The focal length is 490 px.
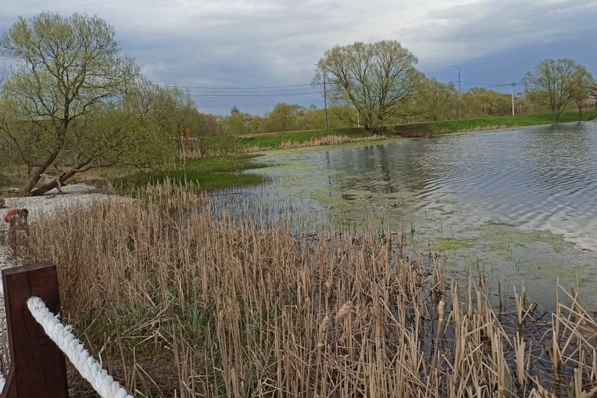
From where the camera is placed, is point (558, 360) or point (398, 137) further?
point (398, 137)

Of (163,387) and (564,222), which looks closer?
(163,387)

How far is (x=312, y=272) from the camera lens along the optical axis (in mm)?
6539

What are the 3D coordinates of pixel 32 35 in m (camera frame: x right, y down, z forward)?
(-8.80, -5.42, 16.19)

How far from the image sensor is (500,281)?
6.62 meters

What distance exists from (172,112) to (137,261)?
27635 mm

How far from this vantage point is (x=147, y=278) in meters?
6.45

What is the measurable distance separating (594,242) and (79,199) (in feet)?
42.4

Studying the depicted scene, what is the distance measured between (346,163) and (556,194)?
14.4 m

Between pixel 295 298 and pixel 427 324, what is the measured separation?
5.38 ft

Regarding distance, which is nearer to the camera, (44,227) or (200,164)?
(44,227)

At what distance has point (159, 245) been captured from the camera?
27.3ft

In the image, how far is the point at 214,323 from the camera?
5441 millimetres

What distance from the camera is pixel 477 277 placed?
22.2 ft

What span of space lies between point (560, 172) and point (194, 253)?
13.6m

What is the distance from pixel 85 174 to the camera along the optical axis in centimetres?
2315

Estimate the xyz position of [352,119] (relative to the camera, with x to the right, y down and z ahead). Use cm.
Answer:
(598, -874, 5353)

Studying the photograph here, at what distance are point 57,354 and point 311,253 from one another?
6.47 meters

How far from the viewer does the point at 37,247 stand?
23.1ft

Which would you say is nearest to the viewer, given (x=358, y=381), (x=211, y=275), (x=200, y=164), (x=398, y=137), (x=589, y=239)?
(x=358, y=381)

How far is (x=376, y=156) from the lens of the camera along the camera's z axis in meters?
29.3

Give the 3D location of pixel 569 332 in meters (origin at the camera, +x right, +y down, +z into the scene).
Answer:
(2.78, 1.37, 4.99)

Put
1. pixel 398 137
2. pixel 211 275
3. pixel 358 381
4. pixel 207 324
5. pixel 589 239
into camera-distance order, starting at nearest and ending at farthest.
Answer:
pixel 358 381, pixel 207 324, pixel 211 275, pixel 589 239, pixel 398 137
